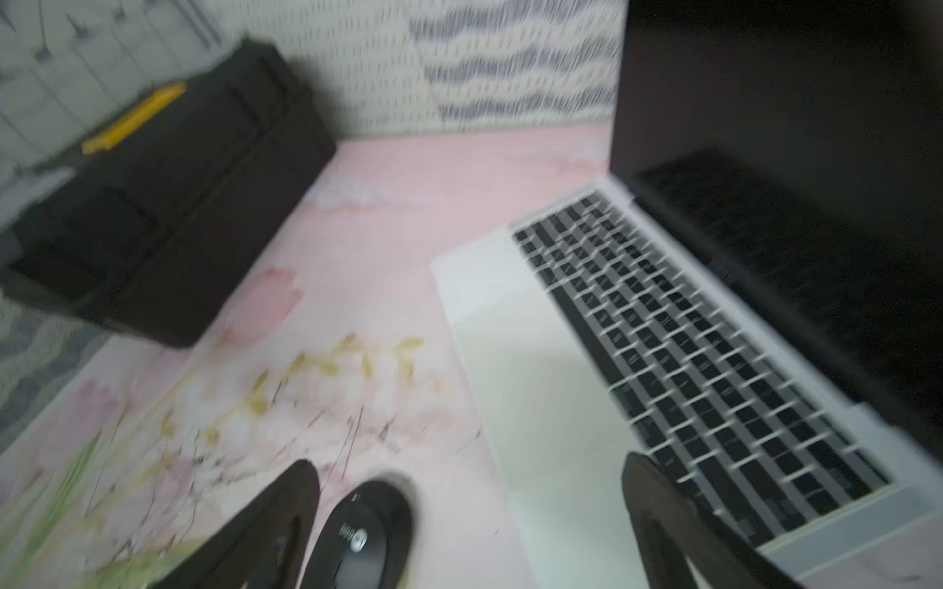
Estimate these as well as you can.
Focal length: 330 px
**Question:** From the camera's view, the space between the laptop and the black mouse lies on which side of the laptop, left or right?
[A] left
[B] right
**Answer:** A

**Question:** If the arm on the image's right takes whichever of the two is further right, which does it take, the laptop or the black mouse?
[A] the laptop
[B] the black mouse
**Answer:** A

